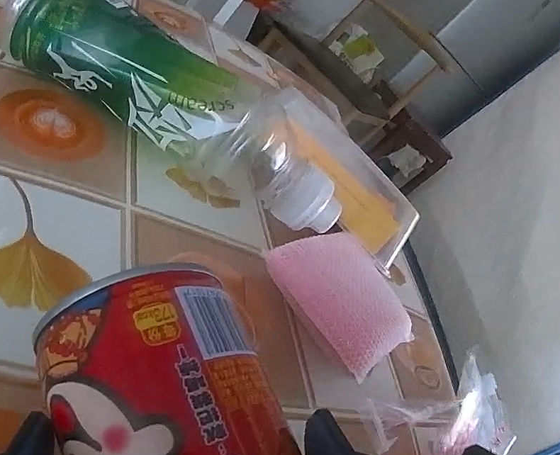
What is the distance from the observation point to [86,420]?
0.286 ft

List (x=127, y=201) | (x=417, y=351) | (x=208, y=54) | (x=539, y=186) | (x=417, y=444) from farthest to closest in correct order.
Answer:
(x=539, y=186) > (x=208, y=54) > (x=417, y=351) > (x=417, y=444) > (x=127, y=201)

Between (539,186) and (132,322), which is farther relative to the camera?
(539,186)

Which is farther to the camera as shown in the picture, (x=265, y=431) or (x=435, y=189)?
(x=435, y=189)

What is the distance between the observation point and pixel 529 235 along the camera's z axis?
1550 millimetres

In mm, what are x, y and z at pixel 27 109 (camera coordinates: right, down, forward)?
(-137, -73, 212)

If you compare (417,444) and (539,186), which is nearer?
(417,444)

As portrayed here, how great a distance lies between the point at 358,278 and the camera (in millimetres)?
263

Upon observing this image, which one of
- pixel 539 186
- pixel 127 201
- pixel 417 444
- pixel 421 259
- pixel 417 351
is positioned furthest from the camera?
pixel 421 259

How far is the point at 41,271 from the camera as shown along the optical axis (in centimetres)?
15.4

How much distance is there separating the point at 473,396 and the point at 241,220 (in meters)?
0.197

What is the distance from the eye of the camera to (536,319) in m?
1.399

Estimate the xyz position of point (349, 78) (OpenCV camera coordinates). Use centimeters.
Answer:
(24.8, -49.9, 139.2)

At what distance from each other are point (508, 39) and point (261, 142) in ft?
7.141

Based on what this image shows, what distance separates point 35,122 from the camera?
0.209 meters

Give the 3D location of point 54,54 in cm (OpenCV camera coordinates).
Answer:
(-11.9, -10.4, 21.0)

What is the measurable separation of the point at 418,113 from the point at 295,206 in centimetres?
168.8

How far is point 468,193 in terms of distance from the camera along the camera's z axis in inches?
72.17

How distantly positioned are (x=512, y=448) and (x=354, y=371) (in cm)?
148.2

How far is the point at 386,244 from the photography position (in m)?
0.314

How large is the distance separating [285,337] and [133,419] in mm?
149

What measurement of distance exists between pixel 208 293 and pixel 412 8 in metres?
2.300

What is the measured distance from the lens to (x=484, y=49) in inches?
73.04
